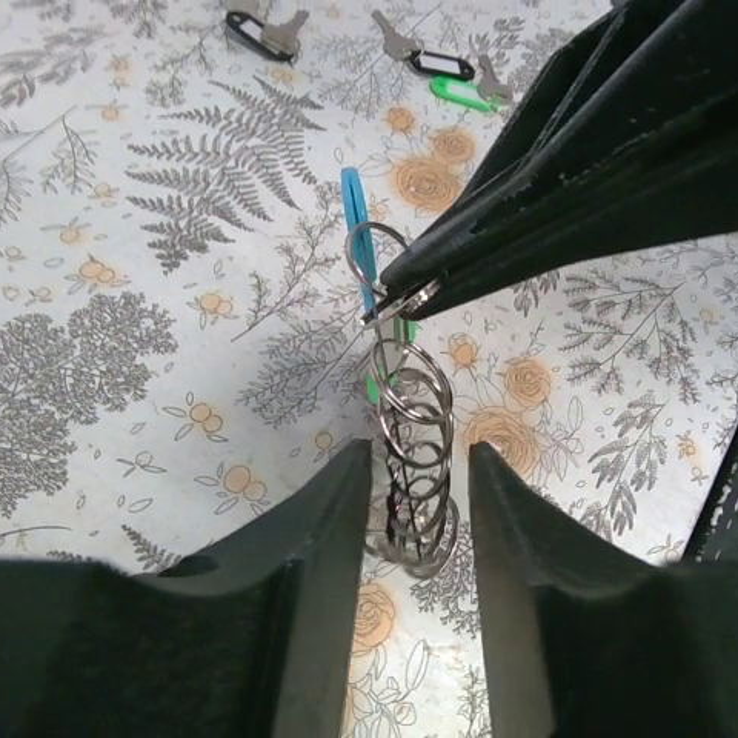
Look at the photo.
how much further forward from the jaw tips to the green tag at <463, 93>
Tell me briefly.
33.3 cm more.

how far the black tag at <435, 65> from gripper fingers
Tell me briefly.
Close to 35.4 cm.

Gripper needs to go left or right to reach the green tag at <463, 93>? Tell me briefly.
For the green tag at <463, 93>, it's right.

